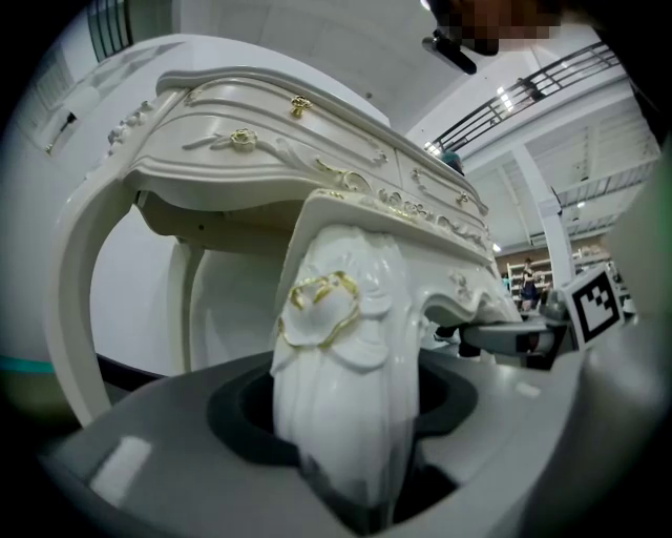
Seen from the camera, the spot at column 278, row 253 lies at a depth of 17.3 inches.
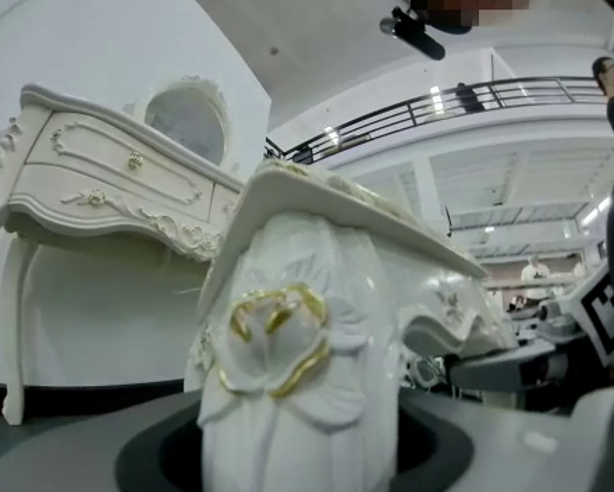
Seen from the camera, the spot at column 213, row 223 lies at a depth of 18.9 inches.
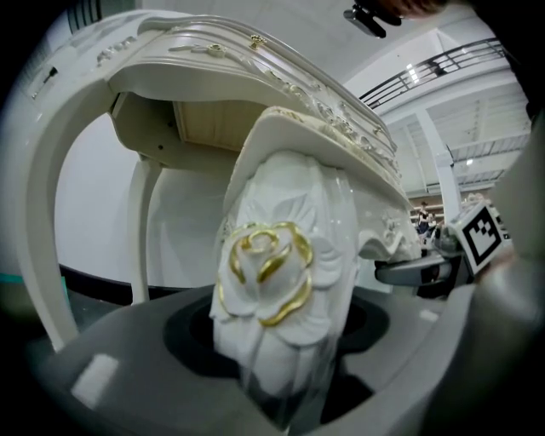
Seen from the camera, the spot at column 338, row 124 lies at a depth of 7.6 inches.
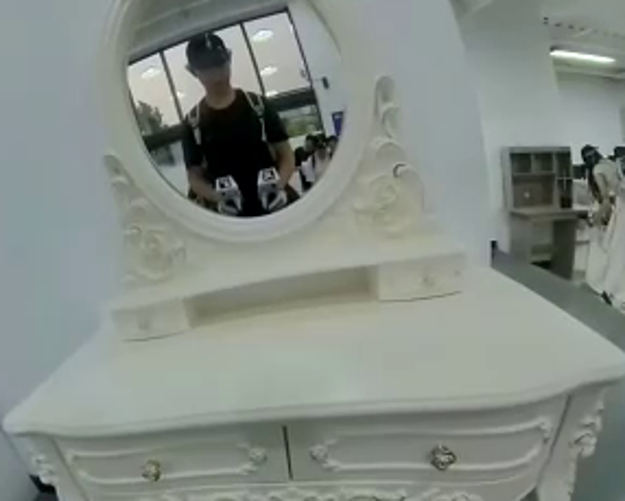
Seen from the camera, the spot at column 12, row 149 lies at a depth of 24.9 inches.
